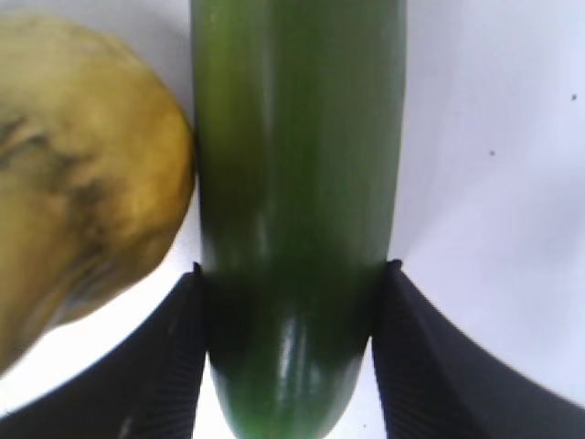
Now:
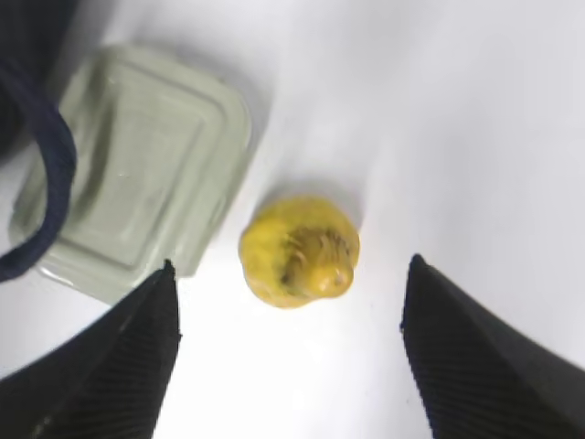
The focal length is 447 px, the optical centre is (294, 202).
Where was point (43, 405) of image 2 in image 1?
on the gripper
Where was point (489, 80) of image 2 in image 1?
out of view
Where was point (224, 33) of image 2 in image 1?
out of view
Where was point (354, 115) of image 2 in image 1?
out of view
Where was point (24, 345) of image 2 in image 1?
out of view
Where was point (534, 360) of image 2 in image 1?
on the gripper
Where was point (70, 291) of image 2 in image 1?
out of view
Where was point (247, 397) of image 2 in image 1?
out of view
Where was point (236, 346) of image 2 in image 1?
out of view
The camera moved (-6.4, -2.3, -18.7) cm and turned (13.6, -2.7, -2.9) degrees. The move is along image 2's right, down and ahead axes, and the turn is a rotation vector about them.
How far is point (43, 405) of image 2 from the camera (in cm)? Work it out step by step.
Same point in image 1: it moves with the camera, so can't triangulate
Depth ≈ 6.3 cm
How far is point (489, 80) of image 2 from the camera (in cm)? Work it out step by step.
Same point in image 1: out of view, so can't triangulate
Depth ≈ 31.7 cm
